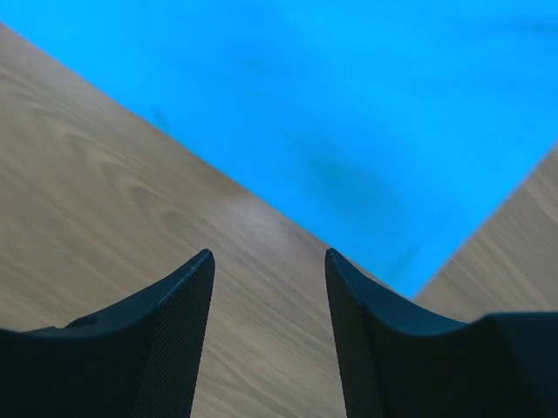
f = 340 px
the depth at the surface at column 337, row 232?
[A] 204 mm
[B] 321 mm
A
camera to the surface at column 207, row 40 longer than camera to the surface at column 480, row 243?
[A] Yes
[B] No
B
Checking: how far is the surface at column 183, row 65 from my camera right now?
[A] 326 mm
[B] 168 mm
B
